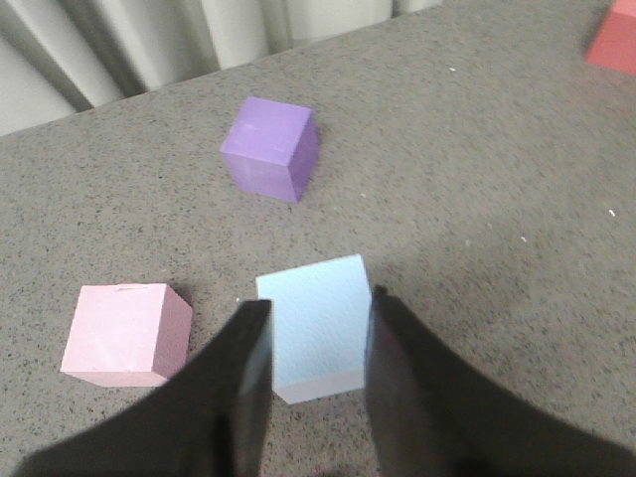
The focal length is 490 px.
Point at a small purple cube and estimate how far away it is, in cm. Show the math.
Position in the image: (270, 148)
Edge pixels: (259, 193), (281, 103)
Size in pixels = sqrt((281 - 259)**2 + (193 - 103)**2) = 93 px
True size ~ 7.9 cm
Distance = focal length * true size / size in pixels = 490 * 7.9 / 93 = 41.6 cm
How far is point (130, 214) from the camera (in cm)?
44.1
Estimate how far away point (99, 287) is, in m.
0.34
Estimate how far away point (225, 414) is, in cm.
7.5
